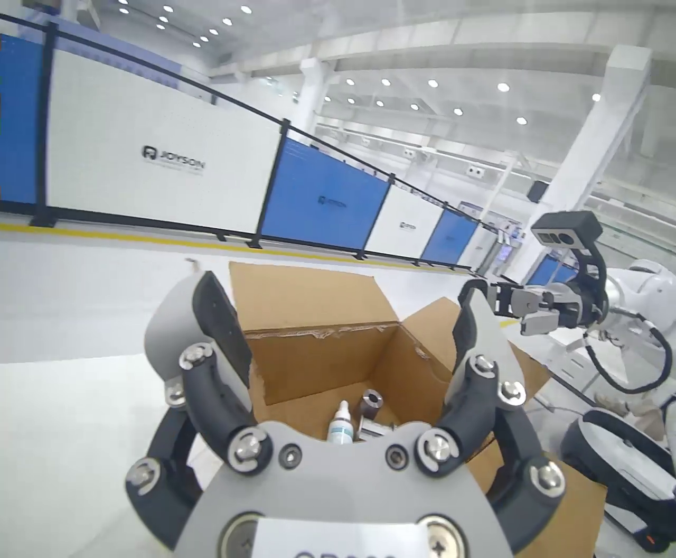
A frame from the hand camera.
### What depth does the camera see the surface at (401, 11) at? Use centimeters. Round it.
573 centimeters

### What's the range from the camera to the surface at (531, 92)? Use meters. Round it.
6.19 meters

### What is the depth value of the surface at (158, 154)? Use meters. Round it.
1.74 meters

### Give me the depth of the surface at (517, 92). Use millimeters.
6378 millimeters

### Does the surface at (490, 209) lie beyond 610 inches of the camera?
no

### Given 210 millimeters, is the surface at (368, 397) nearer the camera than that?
no

